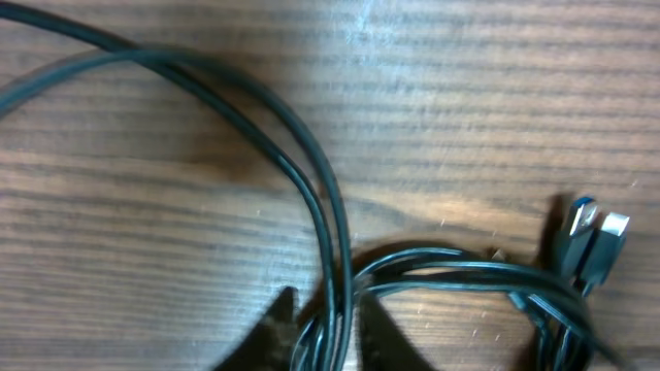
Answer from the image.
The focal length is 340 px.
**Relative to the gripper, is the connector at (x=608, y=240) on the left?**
No.

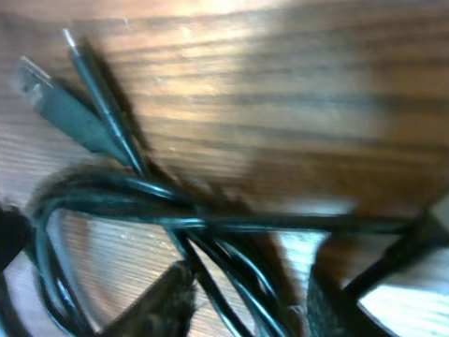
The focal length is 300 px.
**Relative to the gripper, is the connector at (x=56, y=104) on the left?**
Yes.

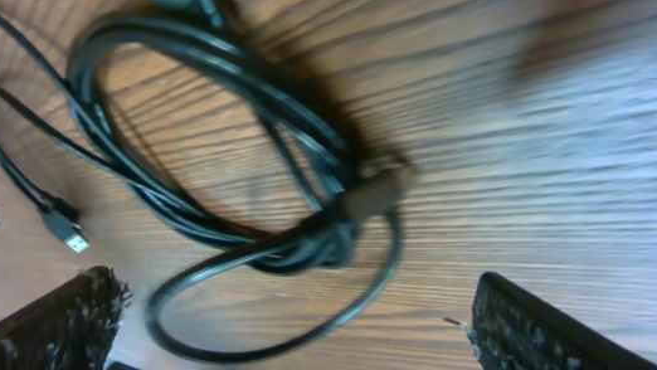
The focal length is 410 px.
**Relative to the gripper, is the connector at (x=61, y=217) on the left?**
Yes.

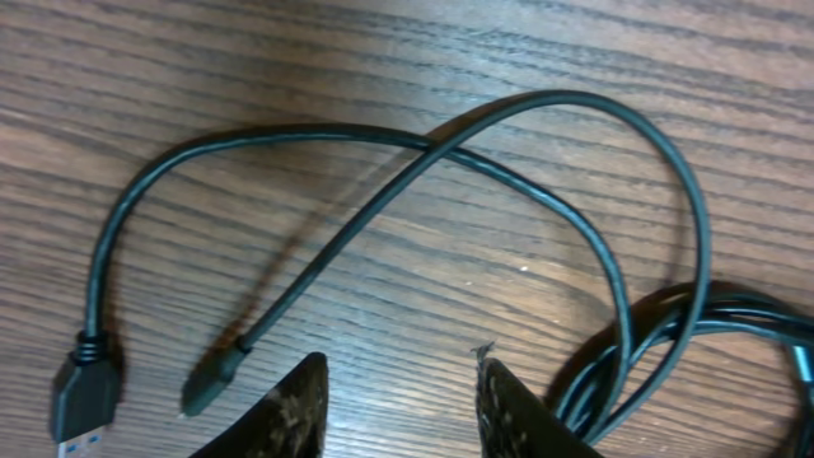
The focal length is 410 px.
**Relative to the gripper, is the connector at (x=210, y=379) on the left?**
Yes.

